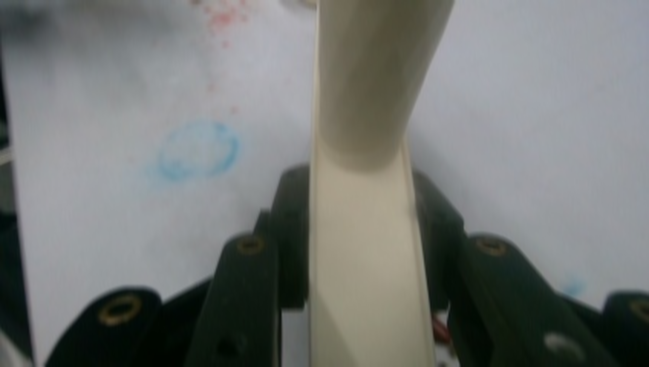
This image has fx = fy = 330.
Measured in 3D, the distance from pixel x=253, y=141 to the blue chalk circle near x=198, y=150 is 3.4 cm.
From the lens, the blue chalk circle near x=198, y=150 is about 20.4 cm away.
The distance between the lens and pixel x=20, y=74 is 24.7 cm.
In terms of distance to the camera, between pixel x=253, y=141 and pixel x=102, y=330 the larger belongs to pixel x=253, y=141.
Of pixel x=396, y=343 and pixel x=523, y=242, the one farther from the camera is pixel x=523, y=242.
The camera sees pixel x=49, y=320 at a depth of 15.8 cm.
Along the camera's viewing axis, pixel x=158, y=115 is 21.9 cm out.
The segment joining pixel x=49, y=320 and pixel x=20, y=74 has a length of 19.6 cm.
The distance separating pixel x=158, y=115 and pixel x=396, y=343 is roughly 21.1 cm.
